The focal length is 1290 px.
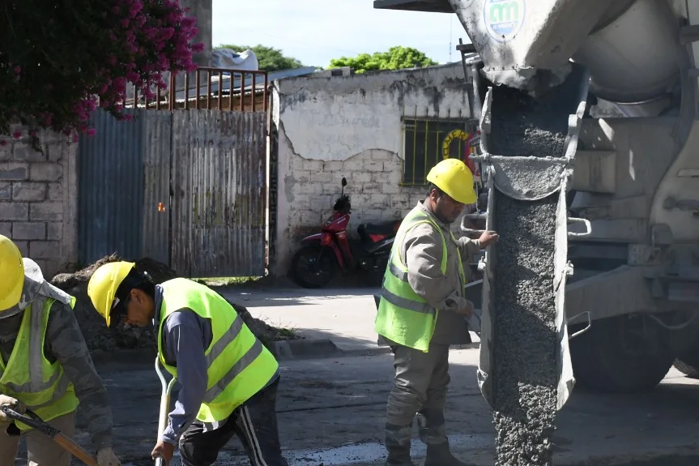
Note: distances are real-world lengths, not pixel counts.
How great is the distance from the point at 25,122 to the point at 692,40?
5.86 m

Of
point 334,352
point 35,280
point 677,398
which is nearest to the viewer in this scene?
point 35,280

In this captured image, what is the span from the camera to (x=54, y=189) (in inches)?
608

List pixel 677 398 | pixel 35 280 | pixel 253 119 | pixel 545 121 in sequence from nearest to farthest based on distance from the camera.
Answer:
pixel 35 280
pixel 545 121
pixel 677 398
pixel 253 119

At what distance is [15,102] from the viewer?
10.4 metres

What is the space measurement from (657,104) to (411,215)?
5.91 feet

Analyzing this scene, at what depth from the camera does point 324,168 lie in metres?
18.7

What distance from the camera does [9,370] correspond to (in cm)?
485

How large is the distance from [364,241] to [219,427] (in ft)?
43.1

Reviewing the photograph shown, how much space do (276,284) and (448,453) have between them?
11.2 metres

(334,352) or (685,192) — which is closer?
(685,192)

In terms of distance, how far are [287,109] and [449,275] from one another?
11.6 meters

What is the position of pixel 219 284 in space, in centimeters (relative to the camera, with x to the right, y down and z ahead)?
(-181, 71, 1796)

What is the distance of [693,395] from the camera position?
994 centimetres

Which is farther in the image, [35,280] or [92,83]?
[92,83]

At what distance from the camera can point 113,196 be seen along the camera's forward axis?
16.5 meters

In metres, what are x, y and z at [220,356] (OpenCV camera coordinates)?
(-0.54, 0.51, 5.34)

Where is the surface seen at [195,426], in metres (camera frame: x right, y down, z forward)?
(-0.67, 0.85, 5.61)

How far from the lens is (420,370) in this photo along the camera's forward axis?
22.7 feet

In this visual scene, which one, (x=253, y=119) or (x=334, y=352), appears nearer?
(x=334, y=352)

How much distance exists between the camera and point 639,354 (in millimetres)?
9450

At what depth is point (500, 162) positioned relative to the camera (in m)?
7.31

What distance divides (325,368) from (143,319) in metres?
6.38
